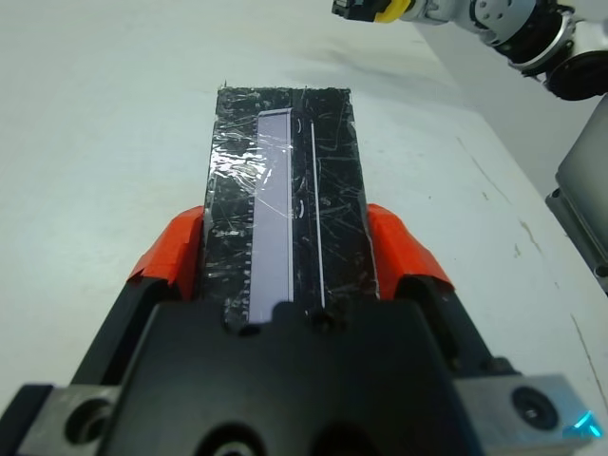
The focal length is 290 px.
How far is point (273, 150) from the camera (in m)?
0.125
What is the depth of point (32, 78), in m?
0.202
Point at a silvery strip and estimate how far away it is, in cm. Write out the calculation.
Location: (275, 190)
Endpoints: (253, 214), (291, 216)
Size in the image = sqrt((291 - 253)^2 + (216 - 214)^2) = 38 px
True size ≈ 1.5 cm
Depth = focal length * true size / size in the image = 290 * 1.5 / 38 = 11.4 cm
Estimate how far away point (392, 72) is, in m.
0.330
